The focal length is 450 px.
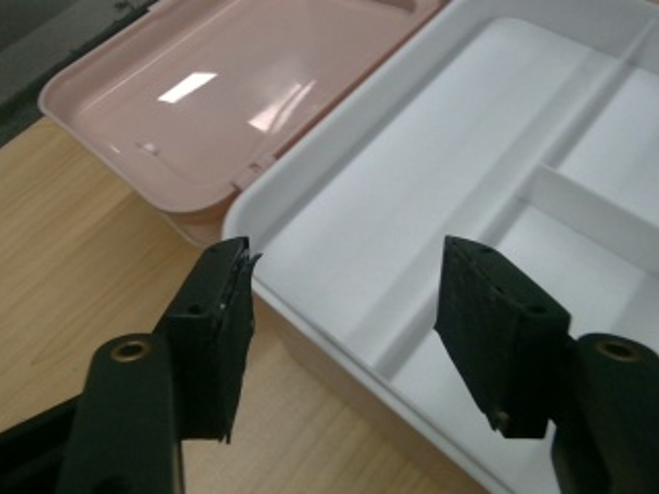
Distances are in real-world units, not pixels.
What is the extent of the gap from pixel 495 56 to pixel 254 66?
0.136 meters

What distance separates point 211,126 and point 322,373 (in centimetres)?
15.2

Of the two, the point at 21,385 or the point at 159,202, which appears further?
the point at 21,385

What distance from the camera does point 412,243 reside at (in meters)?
0.194

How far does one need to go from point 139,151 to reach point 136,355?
0.649 feet

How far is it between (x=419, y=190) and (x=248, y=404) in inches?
6.25

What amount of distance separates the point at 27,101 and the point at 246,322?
4.778ft

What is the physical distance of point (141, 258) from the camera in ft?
1.007

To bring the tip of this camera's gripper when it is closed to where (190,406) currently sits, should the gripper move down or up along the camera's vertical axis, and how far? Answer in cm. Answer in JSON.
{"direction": "down", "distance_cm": 1.9}

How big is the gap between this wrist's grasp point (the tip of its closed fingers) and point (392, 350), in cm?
7.0

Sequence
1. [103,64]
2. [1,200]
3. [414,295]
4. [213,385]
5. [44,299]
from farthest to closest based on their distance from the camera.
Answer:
[1,200] → [44,299] → [103,64] → [414,295] → [213,385]

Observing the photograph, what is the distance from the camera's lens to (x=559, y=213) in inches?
7.76

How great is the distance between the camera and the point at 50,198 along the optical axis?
33.3 centimetres

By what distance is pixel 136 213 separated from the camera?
324mm

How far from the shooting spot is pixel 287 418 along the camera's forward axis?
0.258 metres

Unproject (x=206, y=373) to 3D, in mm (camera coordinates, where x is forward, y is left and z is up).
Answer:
(71, 20, -21)

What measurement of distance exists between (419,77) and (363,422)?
0.190 m

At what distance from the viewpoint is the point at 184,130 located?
0.245 meters

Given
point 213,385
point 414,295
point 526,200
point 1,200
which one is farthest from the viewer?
point 1,200

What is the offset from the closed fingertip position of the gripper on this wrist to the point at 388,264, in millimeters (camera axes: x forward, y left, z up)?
(76, -22, 0)

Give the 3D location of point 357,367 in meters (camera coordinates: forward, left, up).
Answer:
(0.149, -0.009, -0.040)

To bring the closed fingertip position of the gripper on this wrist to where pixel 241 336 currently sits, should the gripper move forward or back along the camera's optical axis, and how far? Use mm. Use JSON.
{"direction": "back", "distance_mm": 26}

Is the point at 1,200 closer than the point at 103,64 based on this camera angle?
No

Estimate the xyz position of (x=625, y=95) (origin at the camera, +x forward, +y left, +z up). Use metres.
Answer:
(0.228, -0.145, 0.075)

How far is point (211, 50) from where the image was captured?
0.278 meters

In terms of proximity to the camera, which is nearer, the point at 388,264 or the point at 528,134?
the point at 388,264

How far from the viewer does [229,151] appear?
0.235 m
